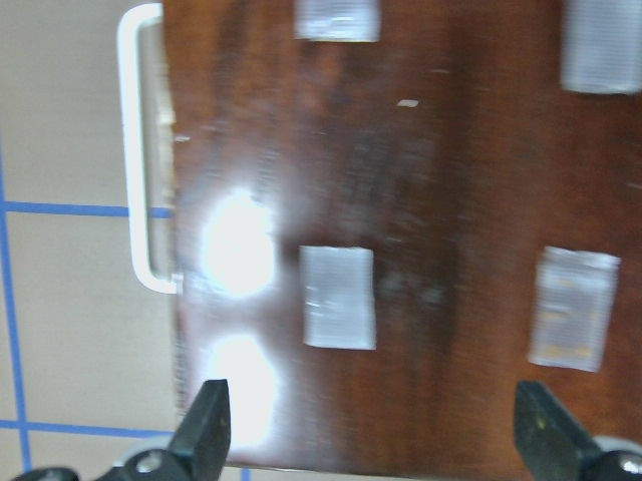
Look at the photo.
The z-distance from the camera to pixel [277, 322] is 0.237 m.
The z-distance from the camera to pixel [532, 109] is 0.215 m.
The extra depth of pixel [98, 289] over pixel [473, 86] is 0.221 m.
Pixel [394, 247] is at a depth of 0.228 m.
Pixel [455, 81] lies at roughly 0.214 m from the camera.
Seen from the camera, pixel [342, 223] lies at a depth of 0.227 m.
